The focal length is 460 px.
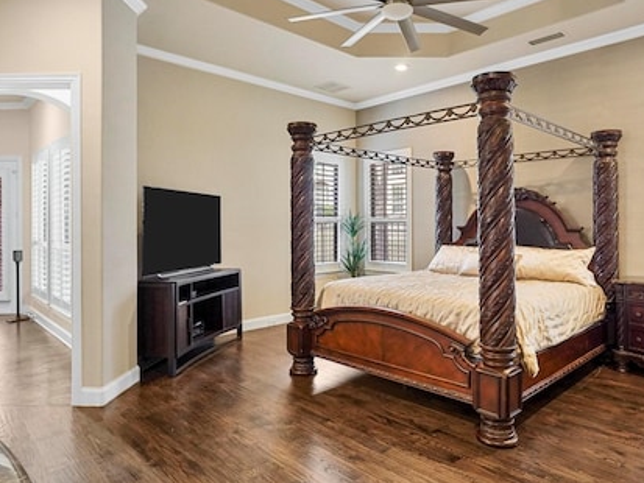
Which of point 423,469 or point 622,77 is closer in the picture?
point 423,469

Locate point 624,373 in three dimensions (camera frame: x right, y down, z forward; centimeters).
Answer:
(262, 114, 380)

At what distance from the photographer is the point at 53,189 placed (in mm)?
6191

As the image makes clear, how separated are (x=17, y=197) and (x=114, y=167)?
4.74 m

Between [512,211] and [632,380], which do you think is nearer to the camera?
[512,211]

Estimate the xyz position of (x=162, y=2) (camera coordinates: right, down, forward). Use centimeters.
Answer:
(-128, -196, 380)

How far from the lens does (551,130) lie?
11.4 ft

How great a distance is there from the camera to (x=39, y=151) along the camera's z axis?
6778 mm

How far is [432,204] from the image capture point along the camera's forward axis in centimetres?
586

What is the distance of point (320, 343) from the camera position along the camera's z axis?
3951mm

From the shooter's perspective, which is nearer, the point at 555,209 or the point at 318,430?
the point at 318,430

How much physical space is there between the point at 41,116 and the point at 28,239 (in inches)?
72.4

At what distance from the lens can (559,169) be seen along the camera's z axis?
15.2ft

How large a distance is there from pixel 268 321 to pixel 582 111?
14.2 ft

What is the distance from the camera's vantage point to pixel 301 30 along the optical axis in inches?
173

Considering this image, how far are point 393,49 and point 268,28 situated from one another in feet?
4.61

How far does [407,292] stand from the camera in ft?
11.2

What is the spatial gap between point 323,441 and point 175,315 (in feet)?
6.04

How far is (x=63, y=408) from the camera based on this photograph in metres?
3.51

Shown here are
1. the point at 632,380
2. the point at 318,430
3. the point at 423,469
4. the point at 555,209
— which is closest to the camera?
the point at 423,469

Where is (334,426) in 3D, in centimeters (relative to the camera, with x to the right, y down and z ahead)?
(10, 119, 303)

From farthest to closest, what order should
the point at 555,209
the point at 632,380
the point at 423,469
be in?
1. the point at 555,209
2. the point at 632,380
3. the point at 423,469

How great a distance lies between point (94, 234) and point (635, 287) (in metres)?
4.34
